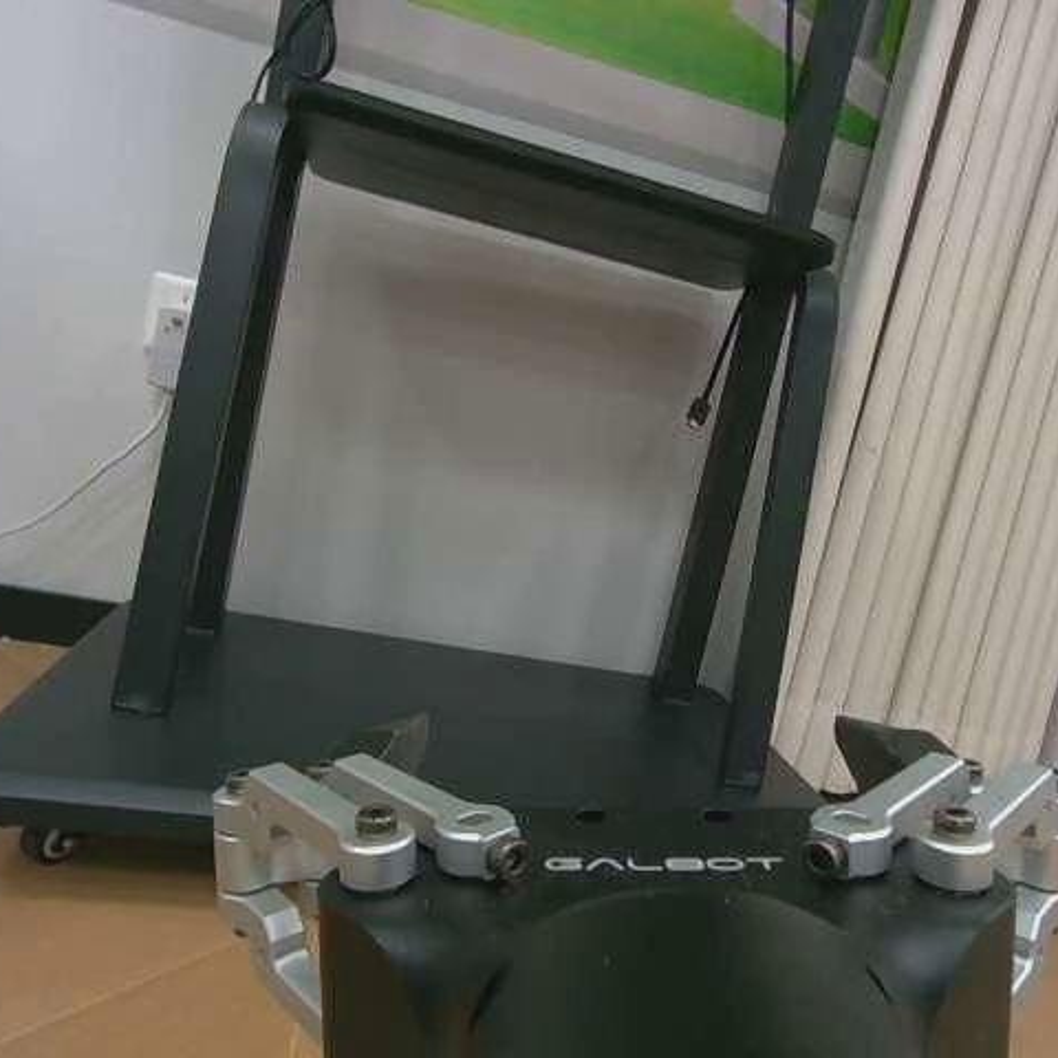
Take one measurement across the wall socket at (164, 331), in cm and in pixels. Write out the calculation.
Real size ≈ 12.1 cm
Edge pixels: (154, 384), (176, 276)
Size in the image = sqrt((176 - 154)^2 + (384 - 276)^2) = 110 px
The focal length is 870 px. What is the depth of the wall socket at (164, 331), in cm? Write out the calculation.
Depth = focal length * real size / size in the image = 870 * 12.1 / 110 = 95.7 cm
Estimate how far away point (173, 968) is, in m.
0.538
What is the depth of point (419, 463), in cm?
101.2
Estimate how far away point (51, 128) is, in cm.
88.7
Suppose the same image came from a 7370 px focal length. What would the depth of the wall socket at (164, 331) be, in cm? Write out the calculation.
Depth = focal length * real size / size in the image = 7370 * 12.1 / 110 = 810.7 cm
